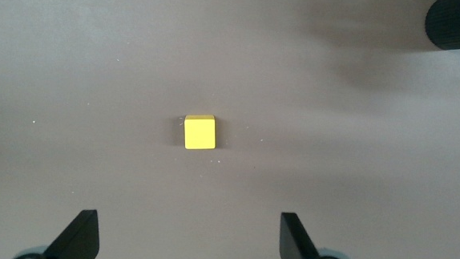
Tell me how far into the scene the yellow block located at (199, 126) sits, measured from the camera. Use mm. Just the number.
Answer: 510
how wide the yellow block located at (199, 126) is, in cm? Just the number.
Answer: 5
